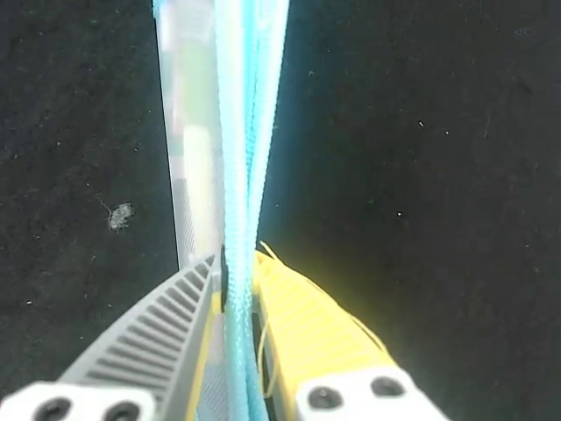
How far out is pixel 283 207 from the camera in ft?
0.767

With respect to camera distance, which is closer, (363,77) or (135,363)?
(135,363)

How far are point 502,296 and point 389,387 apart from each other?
0.254 m

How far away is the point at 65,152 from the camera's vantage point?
0.652 feet

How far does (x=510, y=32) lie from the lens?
0.262m

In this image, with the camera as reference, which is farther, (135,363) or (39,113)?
(39,113)

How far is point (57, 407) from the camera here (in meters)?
0.070

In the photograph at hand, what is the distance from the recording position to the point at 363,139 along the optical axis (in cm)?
24.2

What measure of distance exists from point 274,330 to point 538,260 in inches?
10.83

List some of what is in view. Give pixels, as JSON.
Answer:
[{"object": "pouch", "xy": [250, 123]}]

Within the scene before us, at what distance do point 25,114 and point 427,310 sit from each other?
0.263 metres

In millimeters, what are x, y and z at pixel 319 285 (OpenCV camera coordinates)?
(30, 50, 246)

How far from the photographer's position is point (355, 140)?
241mm

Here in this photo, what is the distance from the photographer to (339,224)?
0.245m

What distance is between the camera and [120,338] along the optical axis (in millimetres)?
90

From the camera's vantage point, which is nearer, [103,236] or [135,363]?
[135,363]

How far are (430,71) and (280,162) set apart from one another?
0.368ft

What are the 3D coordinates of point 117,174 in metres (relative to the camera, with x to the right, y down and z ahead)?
(-0.079, -0.016, 0.207)
